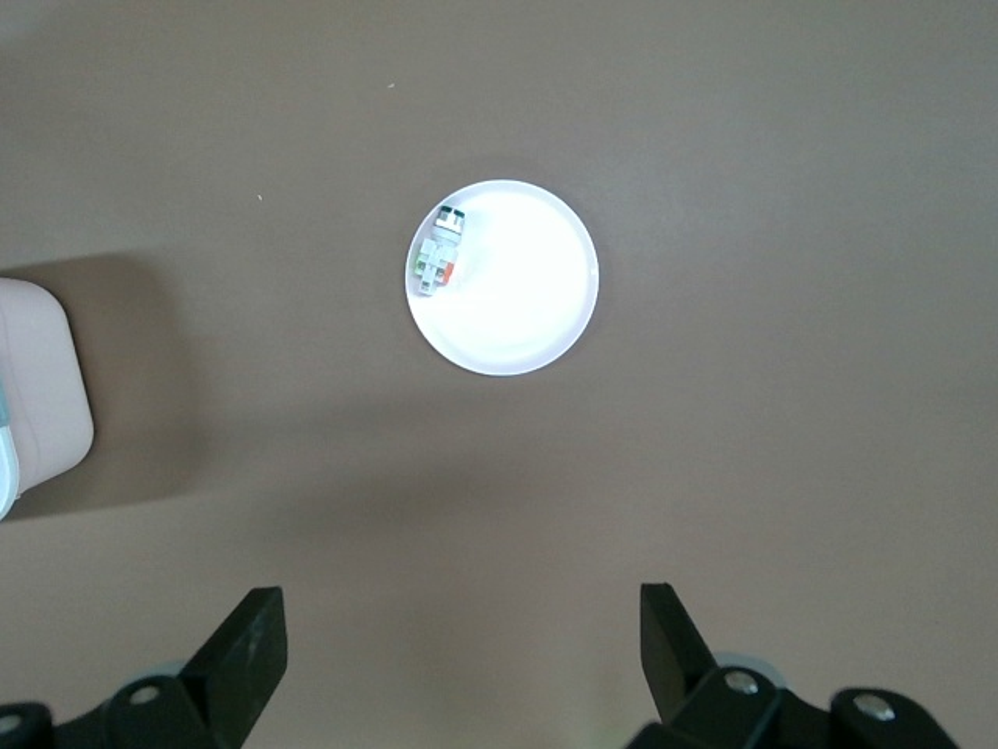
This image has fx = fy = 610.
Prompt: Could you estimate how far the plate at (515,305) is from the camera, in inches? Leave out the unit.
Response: 23.4

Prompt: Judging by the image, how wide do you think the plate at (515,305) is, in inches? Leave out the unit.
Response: 7.2

